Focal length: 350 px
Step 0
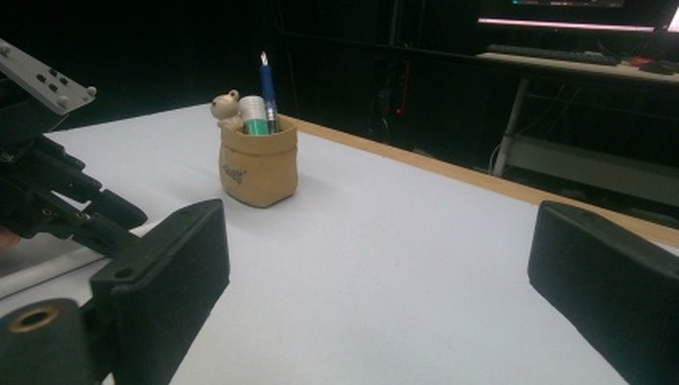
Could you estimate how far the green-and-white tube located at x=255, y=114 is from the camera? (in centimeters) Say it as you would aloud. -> thirty-five centimetres
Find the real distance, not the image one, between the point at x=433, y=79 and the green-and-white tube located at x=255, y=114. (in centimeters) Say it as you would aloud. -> one hundred eighty centimetres
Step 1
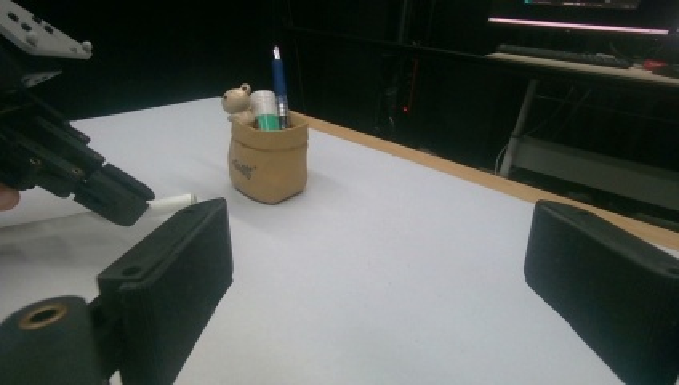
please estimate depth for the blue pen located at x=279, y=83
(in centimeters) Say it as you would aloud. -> thirty-six centimetres
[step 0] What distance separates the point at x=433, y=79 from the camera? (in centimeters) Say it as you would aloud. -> one hundred ninety-five centimetres
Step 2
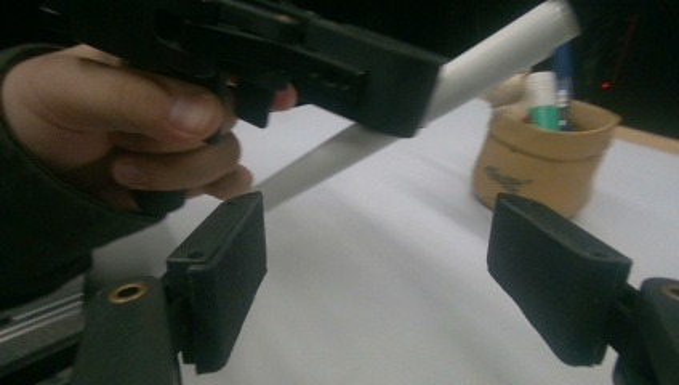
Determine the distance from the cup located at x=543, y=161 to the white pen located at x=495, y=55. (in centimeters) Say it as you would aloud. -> sixteen centimetres
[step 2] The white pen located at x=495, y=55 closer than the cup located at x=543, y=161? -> yes
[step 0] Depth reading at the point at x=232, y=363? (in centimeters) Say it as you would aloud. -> twenty centimetres
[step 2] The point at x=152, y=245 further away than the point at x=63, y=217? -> yes
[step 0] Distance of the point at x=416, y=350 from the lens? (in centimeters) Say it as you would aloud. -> twenty-one centimetres
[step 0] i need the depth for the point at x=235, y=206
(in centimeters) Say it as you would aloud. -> thirty-five centimetres
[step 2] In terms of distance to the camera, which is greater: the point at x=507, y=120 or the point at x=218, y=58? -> the point at x=507, y=120
